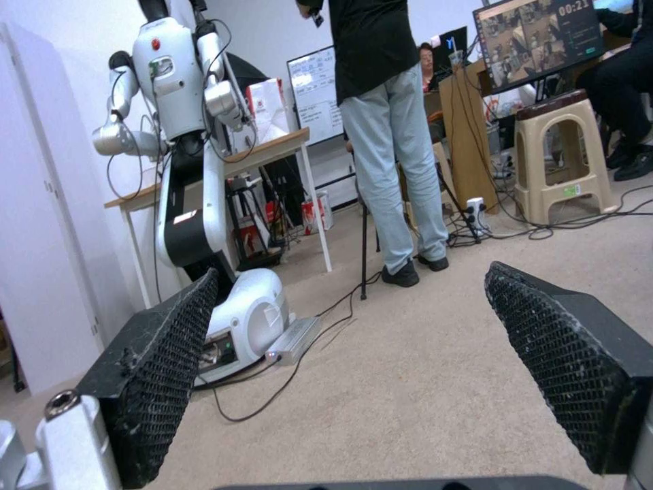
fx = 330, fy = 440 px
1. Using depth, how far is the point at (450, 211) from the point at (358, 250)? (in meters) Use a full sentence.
distance from the point at (450, 211) to the point at (358, 250) is roughly 0.65 m
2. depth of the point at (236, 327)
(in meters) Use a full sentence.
The range from the camera to the point at (236, 327) is 1.26 m.
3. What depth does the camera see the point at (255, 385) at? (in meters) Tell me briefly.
The point at (255, 385) sits 1.21 m from the camera.
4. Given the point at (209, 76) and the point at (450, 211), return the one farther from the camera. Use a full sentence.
Of the point at (209, 76) and the point at (450, 211), the more remote from the camera is the point at (450, 211).
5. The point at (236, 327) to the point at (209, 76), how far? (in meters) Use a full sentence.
The straight-line distance between the point at (236, 327) and the point at (209, 76) is 0.73 m.
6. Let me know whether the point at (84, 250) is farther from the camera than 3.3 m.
No.
